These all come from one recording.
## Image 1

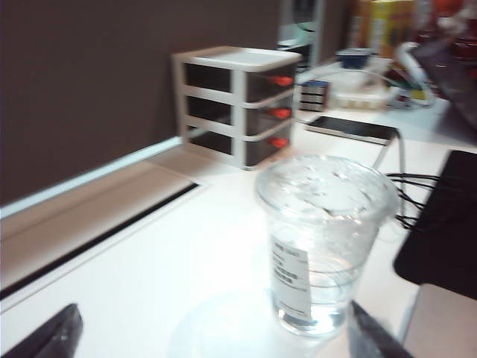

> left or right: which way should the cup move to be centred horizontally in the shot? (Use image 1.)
Left.
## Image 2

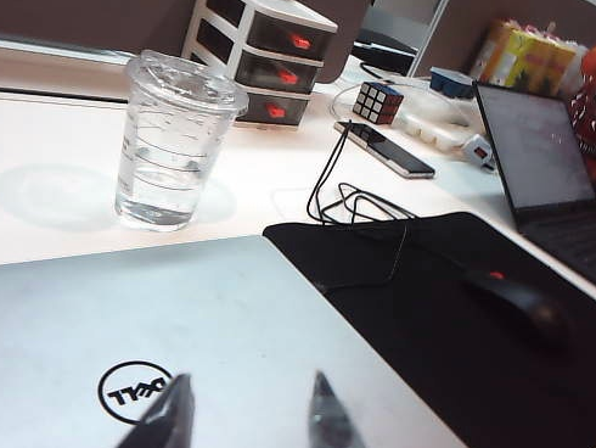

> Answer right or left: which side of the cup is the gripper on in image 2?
Right.
